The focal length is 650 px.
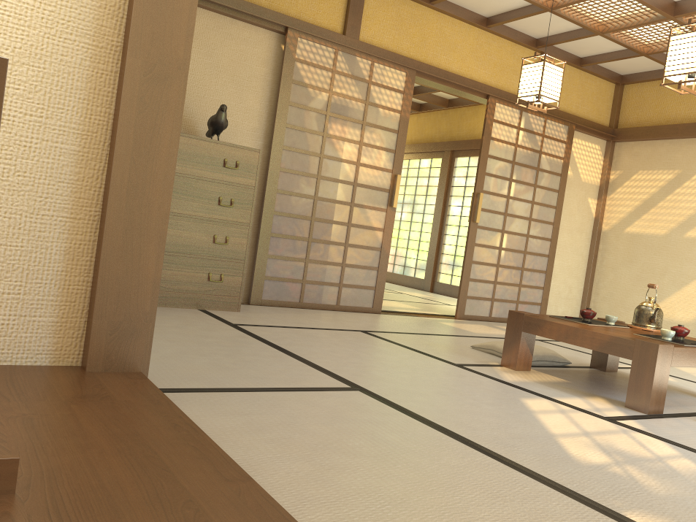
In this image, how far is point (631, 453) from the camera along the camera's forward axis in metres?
2.40

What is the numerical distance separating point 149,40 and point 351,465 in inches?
55.3

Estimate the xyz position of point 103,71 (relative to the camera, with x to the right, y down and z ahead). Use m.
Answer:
(-0.75, -0.58, 1.99)

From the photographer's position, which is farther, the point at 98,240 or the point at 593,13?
the point at 593,13

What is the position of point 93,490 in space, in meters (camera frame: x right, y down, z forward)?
(-0.46, 0.41, 1.17)

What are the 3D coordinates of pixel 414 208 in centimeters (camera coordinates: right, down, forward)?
(110, -87, 1074)

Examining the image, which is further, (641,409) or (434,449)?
(641,409)

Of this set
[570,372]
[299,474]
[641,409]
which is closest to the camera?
[299,474]

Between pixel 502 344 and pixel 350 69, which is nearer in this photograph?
pixel 502 344

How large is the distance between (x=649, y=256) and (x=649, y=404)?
4440 mm

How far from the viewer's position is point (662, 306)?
692 cm

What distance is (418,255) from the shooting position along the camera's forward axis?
10515 millimetres

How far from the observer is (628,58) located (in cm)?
693

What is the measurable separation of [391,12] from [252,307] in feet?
9.68

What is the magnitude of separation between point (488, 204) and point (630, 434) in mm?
4116

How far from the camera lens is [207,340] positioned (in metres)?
3.46

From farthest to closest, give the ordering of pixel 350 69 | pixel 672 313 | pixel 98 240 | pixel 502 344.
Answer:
pixel 672 313, pixel 350 69, pixel 502 344, pixel 98 240

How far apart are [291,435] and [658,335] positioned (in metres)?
2.56

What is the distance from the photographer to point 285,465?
179 centimetres

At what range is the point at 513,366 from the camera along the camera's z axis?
3.90 metres

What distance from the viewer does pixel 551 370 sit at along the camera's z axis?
13.4 ft

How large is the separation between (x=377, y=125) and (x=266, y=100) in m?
1.04

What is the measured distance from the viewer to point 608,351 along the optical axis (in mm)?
3364
